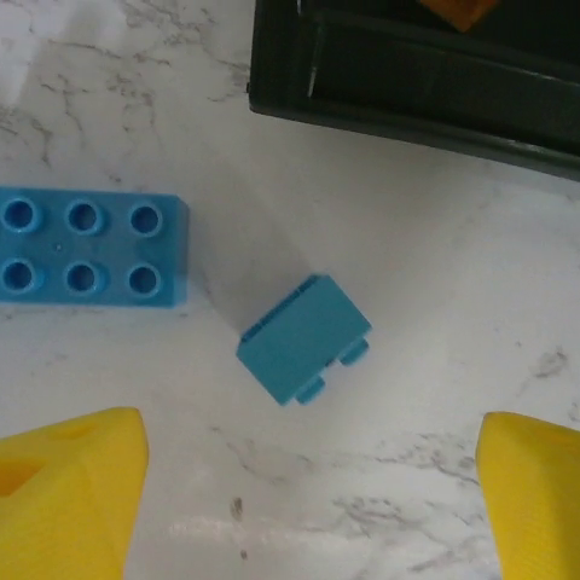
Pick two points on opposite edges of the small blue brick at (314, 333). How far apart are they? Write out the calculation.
Real size: about 3.1 cm
Opposite edges: (260, 381), (351, 302)
Size in the image = sqrt((351 - 260)^2 + (381 - 302)^2) = 121 px
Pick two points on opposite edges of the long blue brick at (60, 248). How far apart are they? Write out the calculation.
Real size: about 3.1 cm
Opposite edges: (59, 304), (63, 190)
Size in the image = sqrt((63 - 59)^2 + (304 - 190)^2) = 114 px
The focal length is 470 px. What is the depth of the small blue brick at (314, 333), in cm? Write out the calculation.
Distance from the camera = focal length * real size / size in the image = 470 * 3.1 / 121 = 12.0 cm
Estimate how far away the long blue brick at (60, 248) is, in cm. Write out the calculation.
Distance from the camera = focal length * real size / size in the image = 470 * 3.1 / 114 = 12.8 cm
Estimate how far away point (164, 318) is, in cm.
15.0
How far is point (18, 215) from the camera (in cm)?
12.5
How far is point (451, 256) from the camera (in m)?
0.157
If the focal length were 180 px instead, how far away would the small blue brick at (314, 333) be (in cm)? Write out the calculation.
Distance from the camera = focal length * real size / size in the image = 180 * 3.1 / 121 = 4.6 cm
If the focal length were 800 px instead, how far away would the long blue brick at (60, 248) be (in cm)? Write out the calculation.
Distance from the camera = focal length * real size / size in the image = 800 * 3.1 / 114 = 21.8 cm
